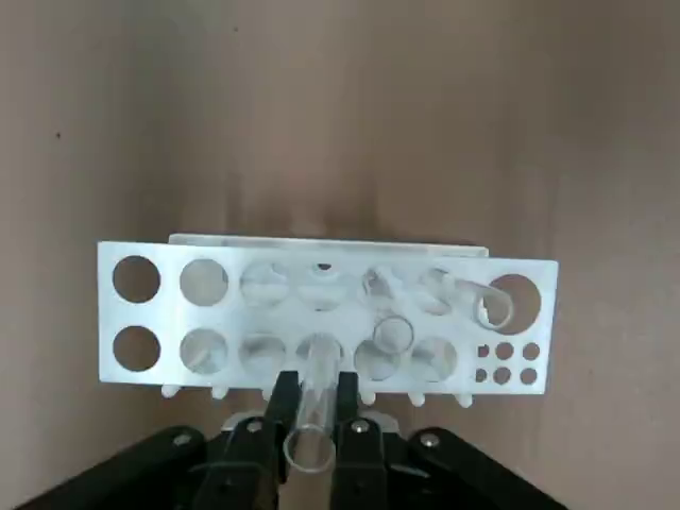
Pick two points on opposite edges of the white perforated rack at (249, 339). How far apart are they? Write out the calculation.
Actual span ≈ 22.1 cm
Opposite edges: (98, 310), (551, 329)
Apparent span = √((551 - 98)² + (329 - 310)²) = 453 px
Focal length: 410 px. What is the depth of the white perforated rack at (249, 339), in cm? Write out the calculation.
Depth = focal length × actual span / apparent span = 410 × 22.1 / 453 = 20.0 cm
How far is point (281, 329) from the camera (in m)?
0.198
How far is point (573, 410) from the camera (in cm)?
31.1
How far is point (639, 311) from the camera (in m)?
0.304
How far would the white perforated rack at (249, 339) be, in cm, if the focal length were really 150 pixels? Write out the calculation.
Depth = focal length × actual span / apparent span = 150 × 22.1 / 453 = 7.3 cm
